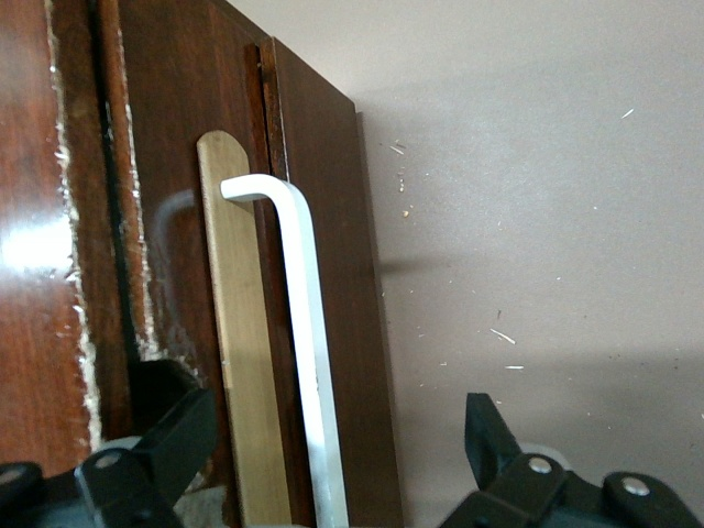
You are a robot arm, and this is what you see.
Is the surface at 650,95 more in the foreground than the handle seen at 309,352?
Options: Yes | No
No
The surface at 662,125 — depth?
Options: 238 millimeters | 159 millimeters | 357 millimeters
238 millimeters
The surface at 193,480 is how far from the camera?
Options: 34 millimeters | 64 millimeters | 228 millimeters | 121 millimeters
121 millimeters
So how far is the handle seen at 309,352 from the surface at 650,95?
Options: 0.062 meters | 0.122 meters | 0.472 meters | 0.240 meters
0.240 meters
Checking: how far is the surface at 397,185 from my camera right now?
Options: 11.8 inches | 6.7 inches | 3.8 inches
11.8 inches
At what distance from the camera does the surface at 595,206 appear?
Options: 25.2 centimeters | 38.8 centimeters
25.2 centimeters
